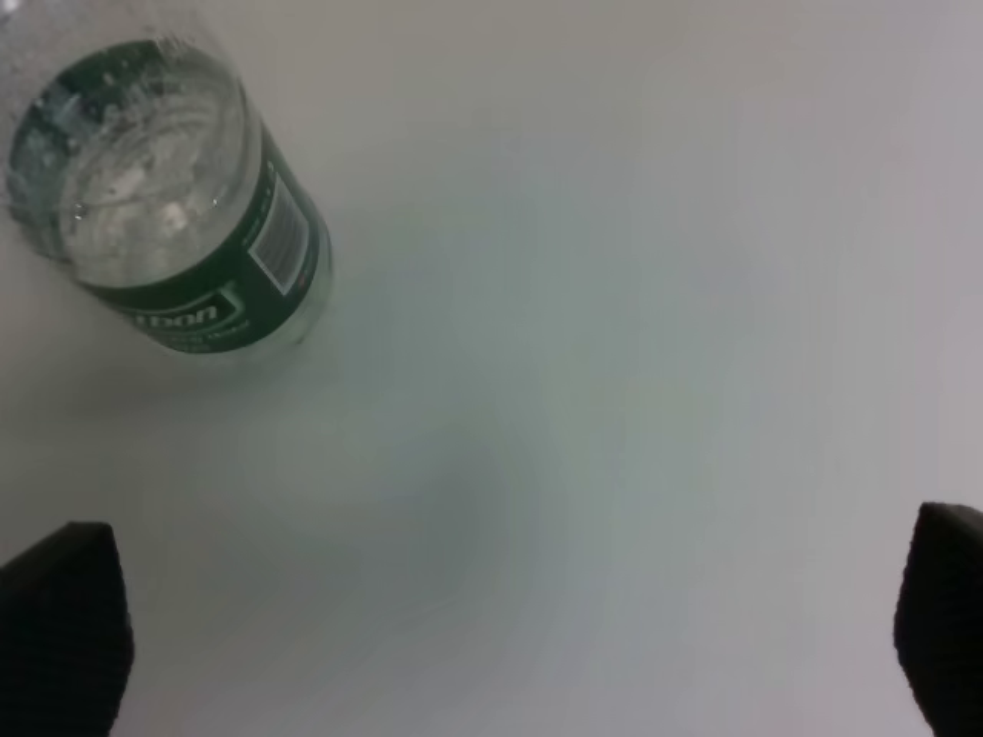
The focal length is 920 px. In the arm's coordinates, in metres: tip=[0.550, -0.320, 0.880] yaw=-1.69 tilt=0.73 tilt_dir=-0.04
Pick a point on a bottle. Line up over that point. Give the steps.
Bottle: pixel (148, 180)
Where the gripper would land: (542, 657)
Gap right in the picture: about -0.072 m
Gap up in the picture: about 0.086 m
Picture right, in the arm's axes = (cos(yaw), sin(yaw)) = (cos(-1.69), sin(-1.69)) = (-0.119, -0.993)
Picture up, in the arm's axes = (-sin(yaw), cos(yaw)) = (0.993, -0.119)
Move = gap right * picture right + gap up * picture up = -0.072 * (-0.119, -0.993) + 0.086 * (0.993, -0.119) = (0.094, 0.061) m
New position = tip + move = (0.550, -0.320) + (0.094, 0.061) = (0.644, -0.259) m
Length of the move = sqrt(0.094^2 + 0.061^2) = 0.112 m
Lined up before moving (within 0.02 m)? 0.112 >= 0.02, so no
